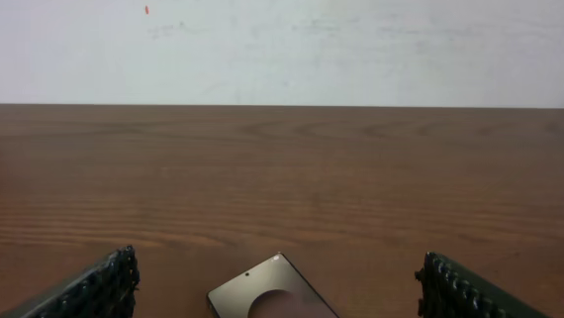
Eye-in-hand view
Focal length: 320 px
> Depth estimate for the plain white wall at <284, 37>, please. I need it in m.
0.550 m
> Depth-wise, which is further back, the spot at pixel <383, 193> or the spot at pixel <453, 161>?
the spot at pixel <453, 161>
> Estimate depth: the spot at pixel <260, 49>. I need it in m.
0.558 m
